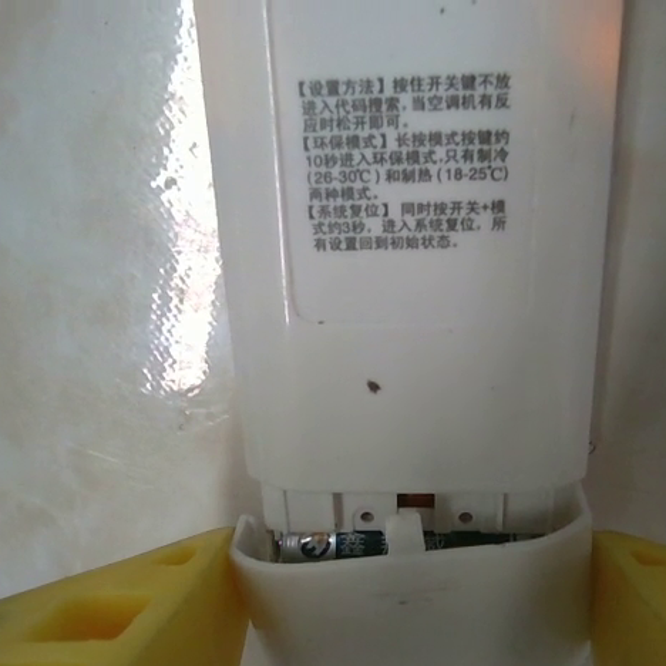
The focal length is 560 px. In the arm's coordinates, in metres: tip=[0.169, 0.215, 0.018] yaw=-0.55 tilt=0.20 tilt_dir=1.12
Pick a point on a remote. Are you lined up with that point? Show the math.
Remote: pixel (411, 285)
Spot straight below the gripper: (415, 559)
Error right in the image ≈ 0.000 m
Error up in the image ≈ 0.047 m
Image right, in the arm's axes = (cos(yaw), sin(yaw)) = (cos(-0.55), sin(-0.55)) = (0.853, -0.523)
Image up, in the arm's axes = (-sin(yaw), cos(yaw)) = (0.523, 0.853)
Move = error right × image right + error up × image up = 0.000 × (0.853, -0.523) + 0.047 × (0.523, 0.853) = (0.025, 0.040) m
New position = tip + move = (0.169, 0.215) + (0.025, 0.040) = (0.194, 0.255) m
Length of the move = √(0.025² + 0.040²) = 0.047 m
Lined up (within 0.02 m)? 0.047 ≥ 0.02, so no
